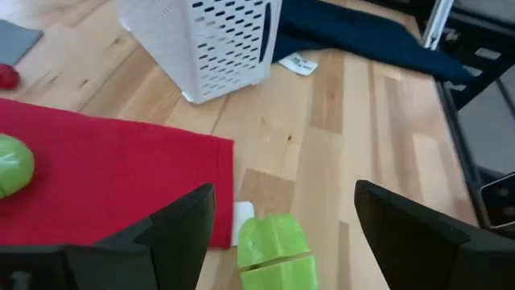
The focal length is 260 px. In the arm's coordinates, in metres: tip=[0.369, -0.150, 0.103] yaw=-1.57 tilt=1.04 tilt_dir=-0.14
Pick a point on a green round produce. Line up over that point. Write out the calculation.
Green round produce: at (17, 157)
Spot straight below the gripper: (247, 250)
Gap right in the image ≈ -0.156 m
Gap up in the image ≈ 0.046 m
Image right, in the arm's axes = (cos(yaw), sin(yaw)) = (cos(-1.57), sin(-1.57)) = (0.001, -1.000)
Image up, in the arm's axes = (-sin(yaw), cos(yaw)) = (1.000, 0.001)
Move = gap right · image right + gap up · image up = -0.156 · (0.001, -1.000) + 0.046 · (1.000, 0.001) = (0.046, 0.156) m
New position = tip + move = (0.369, -0.150) + (0.046, 0.156) = (0.415, 0.006) m
Length of the move = √(0.046² + 0.156²) = 0.163 m
Lined up already (within 0.02 m)? 0.163 ≥ 0.02, so no
